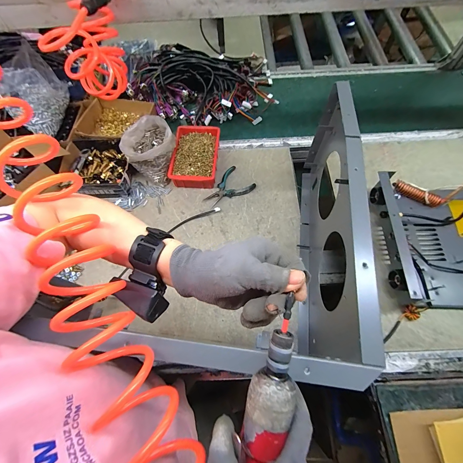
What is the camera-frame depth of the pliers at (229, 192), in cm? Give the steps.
Opposite edges: (234, 165), (204, 200)
Physical size across the line of sight ~ 13.6 cm
Size in the image = sqrt((234 - 204)**2 + (200 - 165)**2) = 46 px
Focal length ~ 250 px
Distance = focal length * physical size / size in the image = 250 * 13.6 / 46 = 73.9 cm
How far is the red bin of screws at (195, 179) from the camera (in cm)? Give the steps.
Opposite edges: (193, 125), (193, 188)
Physical size across the line of sight ~ 19.1 cm
Size in the image = 188 - 125 = 63 px
Distance = focal length * physical size / size in the image = 250 * 19.1 / 63 = 75.8 cm
